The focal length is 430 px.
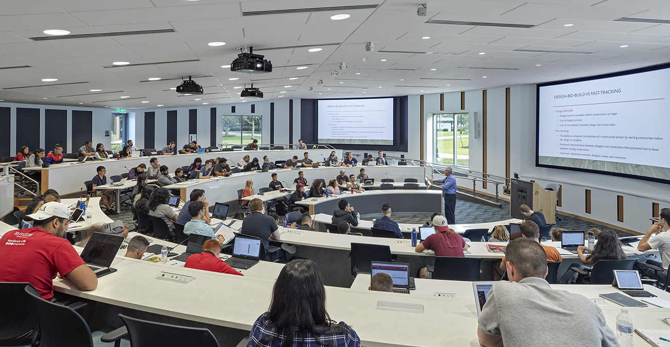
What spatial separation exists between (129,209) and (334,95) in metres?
9.52

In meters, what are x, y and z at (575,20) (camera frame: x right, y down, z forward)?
(3.11, -1.98, 5.71)

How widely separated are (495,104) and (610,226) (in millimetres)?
5669

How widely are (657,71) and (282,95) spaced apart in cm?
1233

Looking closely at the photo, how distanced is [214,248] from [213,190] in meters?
6.70

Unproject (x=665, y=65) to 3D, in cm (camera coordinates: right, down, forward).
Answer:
(695, -226, 935)

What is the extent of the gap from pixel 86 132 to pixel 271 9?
1843cm

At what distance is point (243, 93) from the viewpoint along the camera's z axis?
9.39m

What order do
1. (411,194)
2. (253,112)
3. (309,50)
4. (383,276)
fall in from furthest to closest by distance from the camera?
(253,112), (411,194), (309,50), (383,276)

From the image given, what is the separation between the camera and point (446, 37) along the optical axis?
6.81 metres

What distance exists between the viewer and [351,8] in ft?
16.4

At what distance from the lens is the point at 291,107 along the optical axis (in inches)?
790

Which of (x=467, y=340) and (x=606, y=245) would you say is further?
(x=606, y=245)

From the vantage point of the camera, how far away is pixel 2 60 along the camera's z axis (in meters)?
6.45

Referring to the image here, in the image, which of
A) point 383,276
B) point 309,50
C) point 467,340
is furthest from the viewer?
point 309,50

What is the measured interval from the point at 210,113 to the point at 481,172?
12790 millimetres

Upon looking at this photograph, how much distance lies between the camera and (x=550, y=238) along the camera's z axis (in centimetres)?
752

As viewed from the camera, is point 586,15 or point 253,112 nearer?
point 586,15

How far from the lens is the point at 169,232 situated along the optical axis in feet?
20.7

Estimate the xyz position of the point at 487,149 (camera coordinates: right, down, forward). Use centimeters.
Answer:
(544, -84, 1561)

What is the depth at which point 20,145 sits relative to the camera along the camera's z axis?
16.7m

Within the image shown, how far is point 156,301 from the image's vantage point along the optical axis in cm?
256

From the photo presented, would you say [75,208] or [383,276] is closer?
[383,276]
